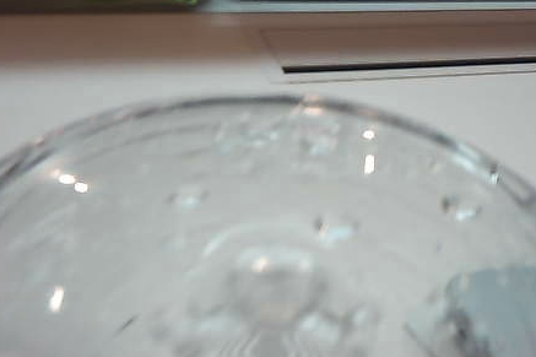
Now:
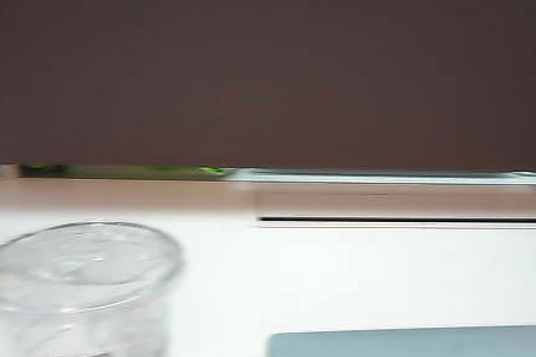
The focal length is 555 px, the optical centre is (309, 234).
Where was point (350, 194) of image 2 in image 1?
[386, 28]
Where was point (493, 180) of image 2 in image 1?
out of view
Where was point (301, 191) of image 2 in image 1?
[319, 26]
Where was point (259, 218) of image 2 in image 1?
[284, 70]
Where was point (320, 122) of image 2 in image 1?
out of view
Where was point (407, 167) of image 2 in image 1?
out of view
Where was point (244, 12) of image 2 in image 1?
out of view
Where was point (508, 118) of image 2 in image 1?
out of view
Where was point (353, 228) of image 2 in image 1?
[422, 78]
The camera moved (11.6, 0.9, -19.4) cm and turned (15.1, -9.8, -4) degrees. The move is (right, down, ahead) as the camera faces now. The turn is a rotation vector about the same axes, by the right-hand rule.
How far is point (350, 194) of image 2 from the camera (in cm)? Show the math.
In image 1: (386, 28)
Lens distortion: small
Corrected for the turn = (386, 28) rotated by (-15.1, 9.8, 4) degrees = (488, 187)
Parallax in x = 488 − 350 = 138 px
Pixels from centre = 488 − 309 = 179 px
Depth = (focal length × move right − pixels from centre × move ahead) / parallax = (555 × 11.6 − 179 × (-19.4)) / 138 = (6438 − (-3472.6)) / 138 = 9910.6 / 138 = 71.8 cm
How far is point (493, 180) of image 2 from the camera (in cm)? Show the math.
In image 1: out of view, so can't triangulate
Depth ≈ 79.5 cm
